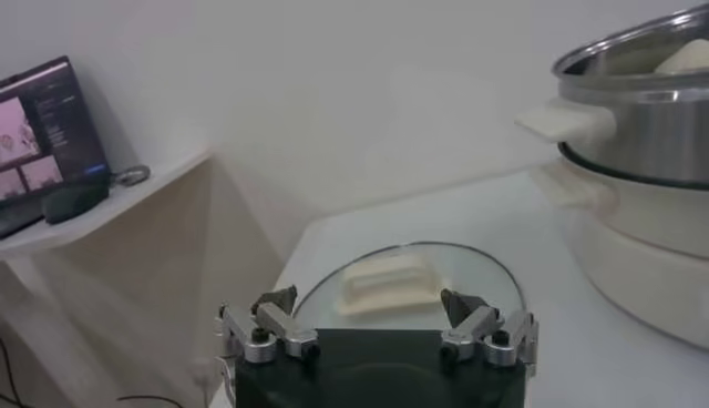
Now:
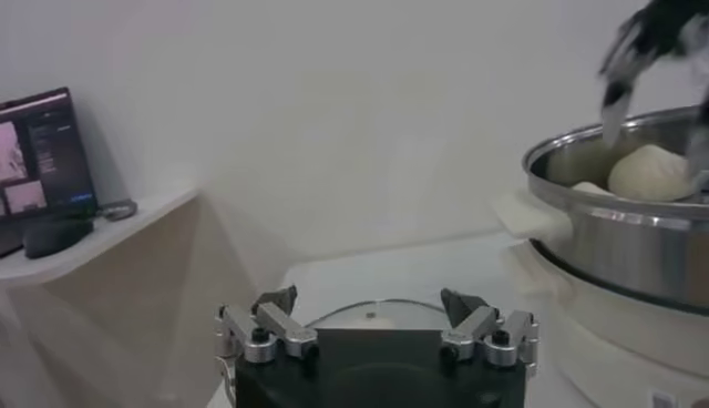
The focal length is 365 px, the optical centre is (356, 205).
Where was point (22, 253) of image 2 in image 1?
[43, 221]
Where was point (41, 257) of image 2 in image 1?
[61, 222]
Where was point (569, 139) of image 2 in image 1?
[605, 45]
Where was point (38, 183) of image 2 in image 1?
[51, 158]
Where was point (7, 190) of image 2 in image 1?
[23, 167]
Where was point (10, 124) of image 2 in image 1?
[16, 100]
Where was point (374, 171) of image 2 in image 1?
[388, 116]
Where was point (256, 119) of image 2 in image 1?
[260, 71]
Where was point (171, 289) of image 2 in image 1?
[193, 256]
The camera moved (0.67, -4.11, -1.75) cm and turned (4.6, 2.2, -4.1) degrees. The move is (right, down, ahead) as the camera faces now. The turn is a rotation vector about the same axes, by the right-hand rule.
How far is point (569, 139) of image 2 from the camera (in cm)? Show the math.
Match in image 1: (605, 45)
Lens distortion: small
With the camera's turn undone = (605, 45) rotated by (-4.6, -2.2, 4.1) degrees = (587, 99)
Disparity in y = 99 - 139 = -40 px
Pixels from centre = 99 - 205 = -106 px
Depth = (focal length * move down - pixels from centre * move ahead) / disparity = (365 * (-4.11) - (-106) * (-1.75)) / (-40) = (-1500.15 - 185.5) / (-40) = -1685.65 / (-40) = 42.1 cm
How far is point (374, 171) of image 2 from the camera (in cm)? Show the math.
Match in image 1: (388, 116)
Lens distortion: small
With the camera's turn undone = (388, 116) rotated by (-4.6, -2.2, 4.1) degrees = (379, 149)
Disparity in y = 149 - 171 = -22 px
Pixels from centre = 149 - 205 = -56 px
Depth = (focal length * move down - pixels from centre * move ahead) / disparity = (365 * (-4.11) - (-56) * (-1.75)) / (-22) = (-1500.15 - 98) / (-22) = -1598.15 / (-22) = 72.6 cm
